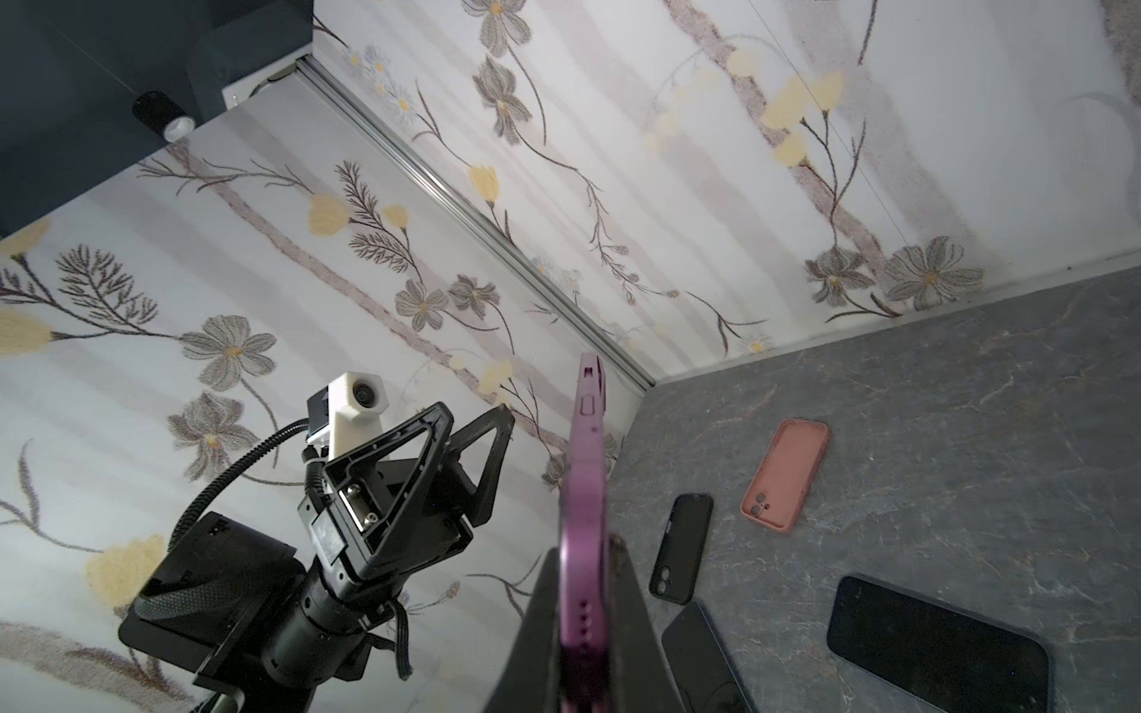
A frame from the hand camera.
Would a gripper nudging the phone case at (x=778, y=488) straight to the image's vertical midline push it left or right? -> left
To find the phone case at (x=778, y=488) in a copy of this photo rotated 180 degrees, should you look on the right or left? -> left
